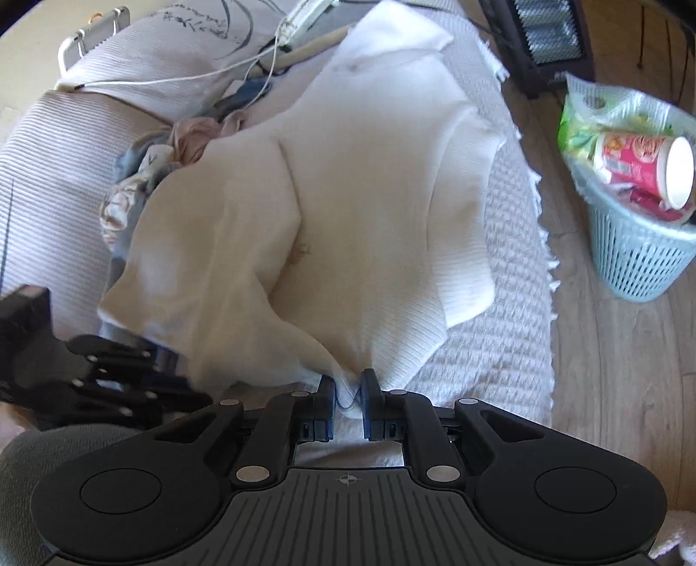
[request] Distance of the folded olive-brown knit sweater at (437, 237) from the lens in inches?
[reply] This image doesn't seem to have a folded olive-brown knit sweater in it.
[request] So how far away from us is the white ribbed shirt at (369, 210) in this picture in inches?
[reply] 8.6 in from the camera.
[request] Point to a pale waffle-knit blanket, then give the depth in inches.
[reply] (499, 269), 7.5 in
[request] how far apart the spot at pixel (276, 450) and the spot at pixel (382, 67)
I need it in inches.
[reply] About 12.6 in apart.
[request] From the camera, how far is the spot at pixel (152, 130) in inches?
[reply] The depth is 21.4 in.
